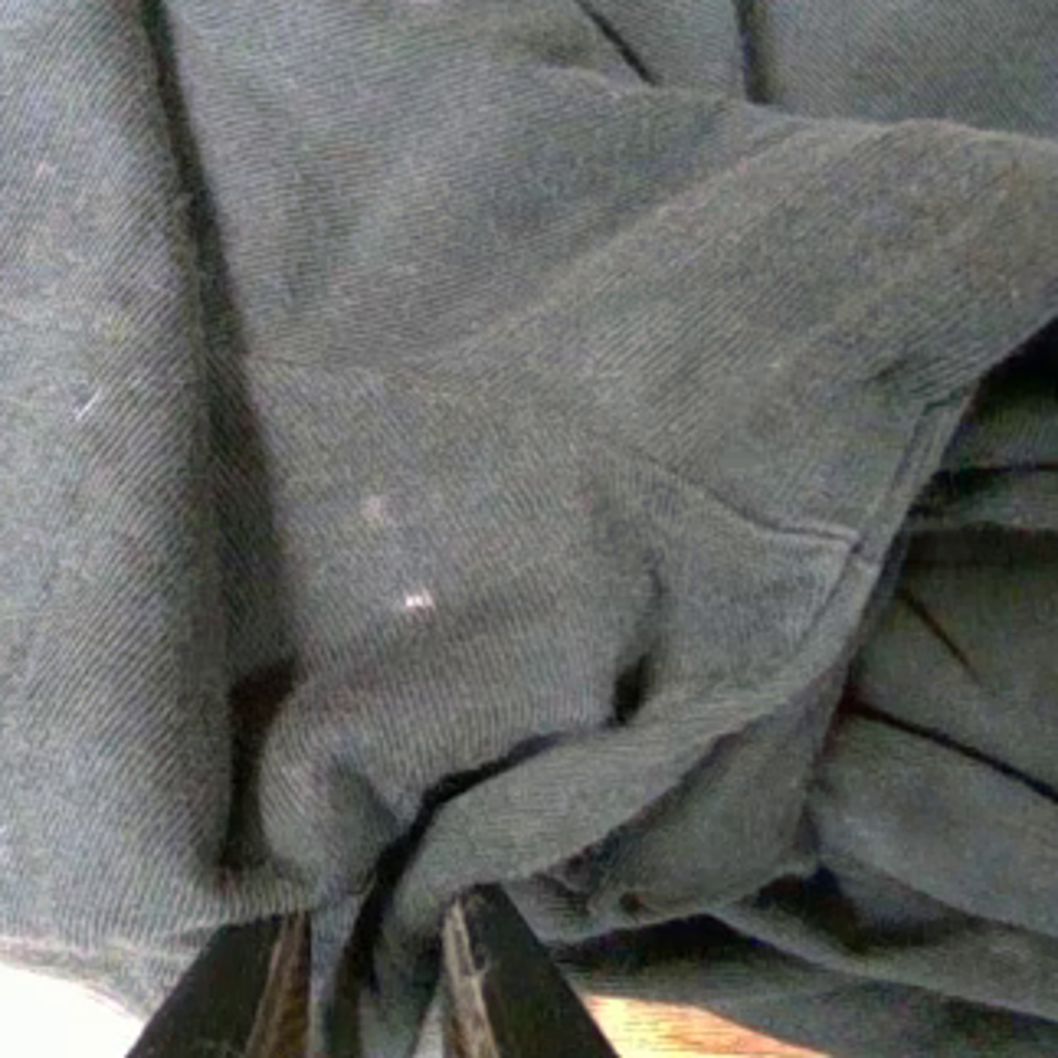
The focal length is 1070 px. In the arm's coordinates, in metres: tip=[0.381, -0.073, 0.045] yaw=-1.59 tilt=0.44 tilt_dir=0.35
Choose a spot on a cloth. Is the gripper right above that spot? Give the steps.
Cloth: at (342, 437)
Going straight down, the gripper lands at: (371, 917)
Error right in the picture ≈ -0.005 m
Error up in the picture ≈ 0.043 m
Picture right, in the arm's axes = (cos(yaw), sin(yaw)) = (cos(-1.59), sin(-1.59)) = (-0.019, -1.000)
Picture up, in the arm's axes = (-sin(yaw), cos(yaw)) = (1.000, -0.019)
Move = error right × picture right + error up × picture up = -0.005 × (-0.019, -1.000) + 0.043 × (1.000, -0.019) = (0.043, 0.004) m
Target = tip + move = (0.381, -0.073) + (0.043, 0.004) = (0.424, -0.069) m
Distance to move = √(0.043² + 0.004²) = 0.043 m
Lined up (within 0.02 m)? 0.043 ≥ 0.02, so no
